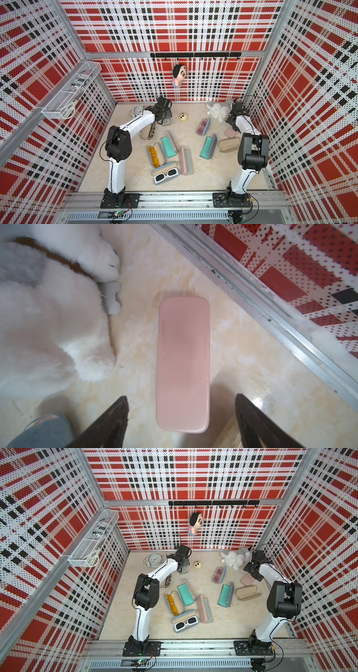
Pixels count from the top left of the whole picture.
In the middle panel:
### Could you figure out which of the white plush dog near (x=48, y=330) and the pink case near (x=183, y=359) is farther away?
The pink case

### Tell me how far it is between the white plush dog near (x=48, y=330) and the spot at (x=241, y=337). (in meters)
0.224 m

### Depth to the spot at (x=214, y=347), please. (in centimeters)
19.2 cm

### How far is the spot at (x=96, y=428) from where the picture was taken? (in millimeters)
66 mm

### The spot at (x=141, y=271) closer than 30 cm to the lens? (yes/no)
Yes

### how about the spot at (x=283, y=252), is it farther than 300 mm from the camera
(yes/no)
No

